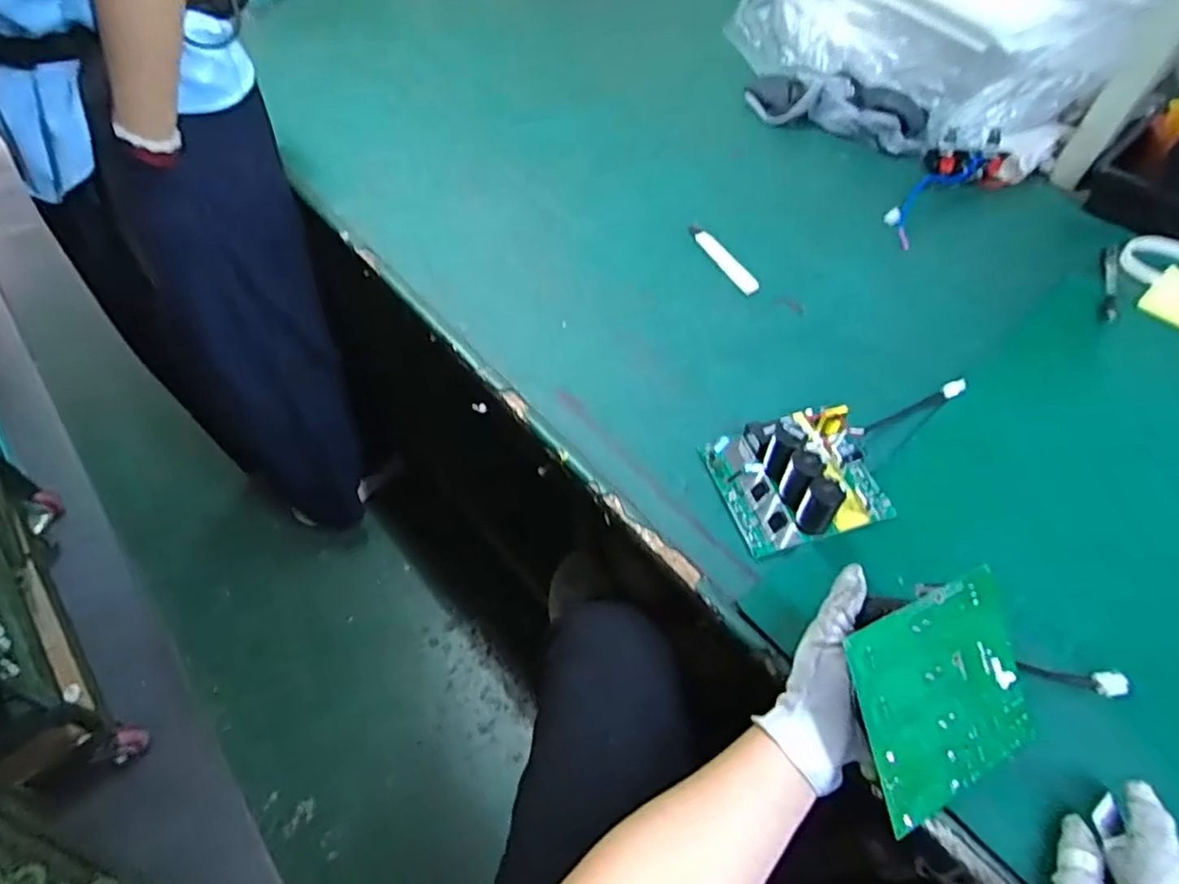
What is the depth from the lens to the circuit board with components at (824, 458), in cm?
56.1
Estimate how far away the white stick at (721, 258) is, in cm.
76.8
